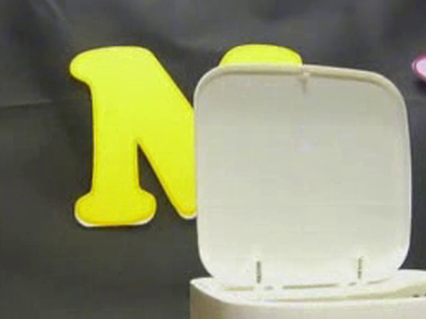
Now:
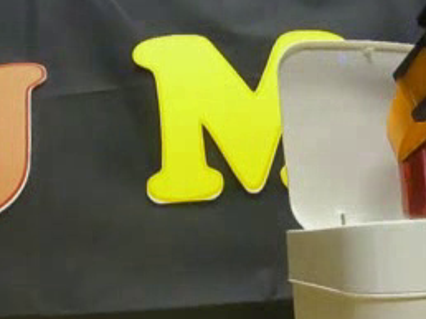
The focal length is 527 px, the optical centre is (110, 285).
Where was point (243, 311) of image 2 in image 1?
out of view
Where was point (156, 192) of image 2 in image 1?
[84, 214]
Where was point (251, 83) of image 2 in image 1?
[190, 102]
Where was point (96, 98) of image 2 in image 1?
[30, 111]
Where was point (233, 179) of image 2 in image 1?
[166, 203]
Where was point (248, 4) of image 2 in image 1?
[199, 15]
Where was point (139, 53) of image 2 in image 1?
[77, 65]
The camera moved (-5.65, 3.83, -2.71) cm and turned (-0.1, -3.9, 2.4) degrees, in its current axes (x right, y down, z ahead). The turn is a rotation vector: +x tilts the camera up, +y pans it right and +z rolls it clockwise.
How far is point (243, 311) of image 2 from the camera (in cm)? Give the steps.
In image 1: out of view, so can't triangulate
Depth by eye: about 69.0 cm
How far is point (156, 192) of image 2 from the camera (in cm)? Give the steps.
In image 1: (84, 214)
Lens distortion: too large to triangulate
Depth by eye: about 71.4 cm
